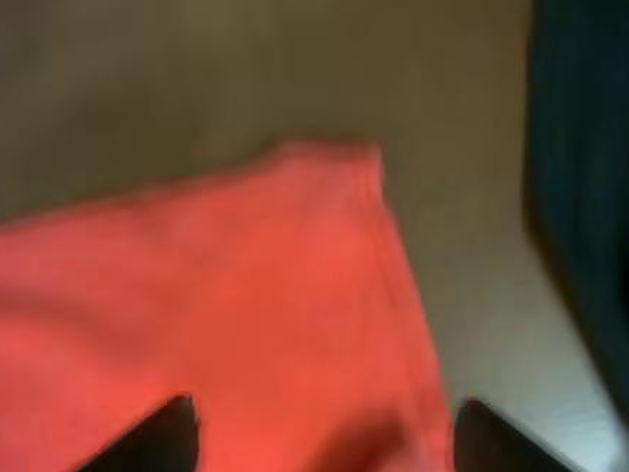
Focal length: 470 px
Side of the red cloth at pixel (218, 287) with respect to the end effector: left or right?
left

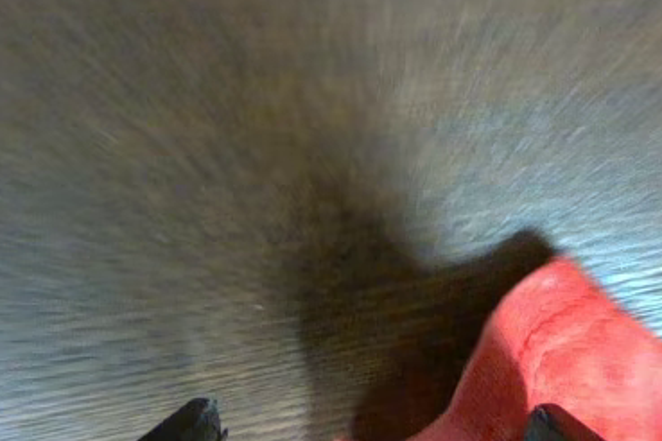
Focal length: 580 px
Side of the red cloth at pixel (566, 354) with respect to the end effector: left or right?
right

